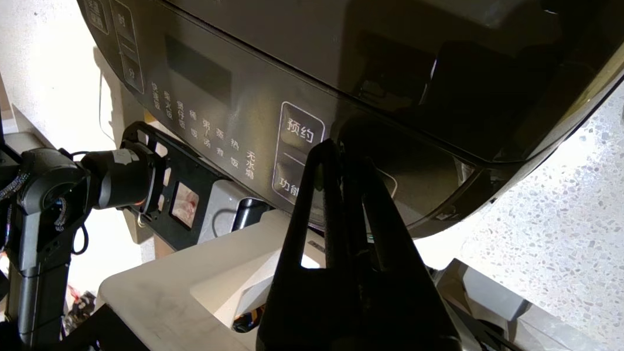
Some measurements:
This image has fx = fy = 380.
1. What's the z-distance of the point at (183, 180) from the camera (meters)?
0.479 meters
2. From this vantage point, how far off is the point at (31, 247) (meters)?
0.435 meters
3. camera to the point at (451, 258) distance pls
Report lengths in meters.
0.340 meters
